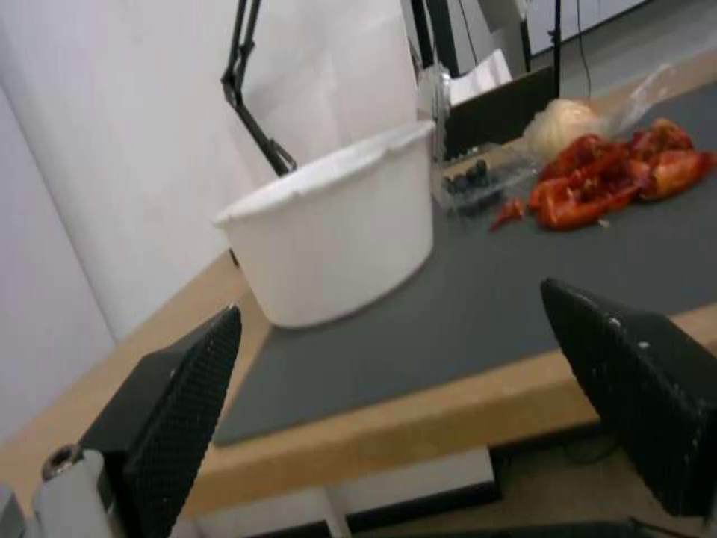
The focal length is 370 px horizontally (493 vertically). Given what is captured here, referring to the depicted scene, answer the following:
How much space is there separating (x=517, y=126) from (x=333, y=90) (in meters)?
0.367

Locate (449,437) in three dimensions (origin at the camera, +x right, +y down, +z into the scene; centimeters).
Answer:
(4.8, 6.4, 18.7)

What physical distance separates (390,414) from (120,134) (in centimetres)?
90.6

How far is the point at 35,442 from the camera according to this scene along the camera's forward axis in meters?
0.343

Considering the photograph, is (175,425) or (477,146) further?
(477,146)

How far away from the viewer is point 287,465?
20.5 cm

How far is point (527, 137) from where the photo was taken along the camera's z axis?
1.489 feet

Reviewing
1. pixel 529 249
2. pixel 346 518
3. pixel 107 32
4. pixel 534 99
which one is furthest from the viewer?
pixel 346 518

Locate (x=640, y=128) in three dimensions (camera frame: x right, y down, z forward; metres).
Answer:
(0.343, -0.131, 0.436)

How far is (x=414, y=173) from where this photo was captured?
11.97 inches

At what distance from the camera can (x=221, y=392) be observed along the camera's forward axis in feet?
0.342

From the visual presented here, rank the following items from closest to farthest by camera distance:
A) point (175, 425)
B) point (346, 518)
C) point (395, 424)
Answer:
point (175, 425)
point (395, 424)
point (346, 518)

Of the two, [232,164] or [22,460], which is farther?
[232,164]

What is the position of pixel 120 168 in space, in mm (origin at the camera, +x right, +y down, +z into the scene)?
(-561, -185, 860)

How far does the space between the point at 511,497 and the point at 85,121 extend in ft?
4.305

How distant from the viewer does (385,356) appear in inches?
9.56

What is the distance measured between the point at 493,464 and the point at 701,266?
0.971 m

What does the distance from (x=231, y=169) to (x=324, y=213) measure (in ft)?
2.070

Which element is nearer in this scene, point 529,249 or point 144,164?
point 529,249

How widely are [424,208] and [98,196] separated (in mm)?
895

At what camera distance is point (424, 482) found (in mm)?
1056

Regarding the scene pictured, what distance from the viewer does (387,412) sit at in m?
0.200

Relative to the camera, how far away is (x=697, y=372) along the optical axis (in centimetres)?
7.1
